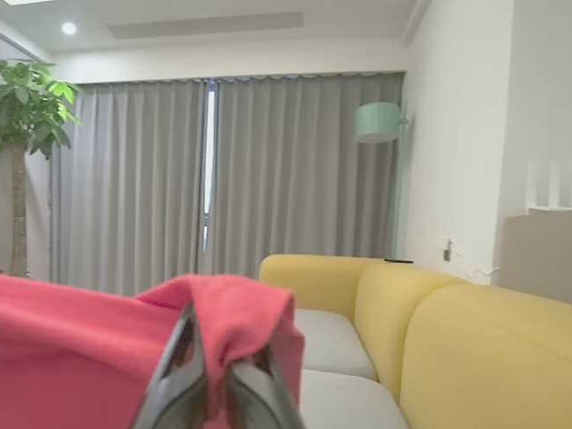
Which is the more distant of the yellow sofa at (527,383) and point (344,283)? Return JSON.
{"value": "point (344,283)"}

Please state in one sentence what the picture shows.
The picture shows a gripper holding red cloth in a living room furnished with a sofa, a lamp, a plant and long curtains.

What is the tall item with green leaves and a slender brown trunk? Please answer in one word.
Plant

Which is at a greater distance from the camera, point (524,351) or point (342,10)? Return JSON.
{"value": "point (342,10)"}

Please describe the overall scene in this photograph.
A gripper holds a piece of red fabric in the foreground of a living room. Behind it are a yellow sofa with pale seat cushions, closed grey curtains and a light green lamp. A leafy plant stands on the left side, and the walls and ceiling are white.

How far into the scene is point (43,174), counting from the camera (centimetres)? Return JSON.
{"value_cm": 356}

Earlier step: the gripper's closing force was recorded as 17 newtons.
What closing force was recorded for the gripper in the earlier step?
The recorded closing force was 17 newtons.

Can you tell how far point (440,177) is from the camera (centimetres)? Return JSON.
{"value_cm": 232}

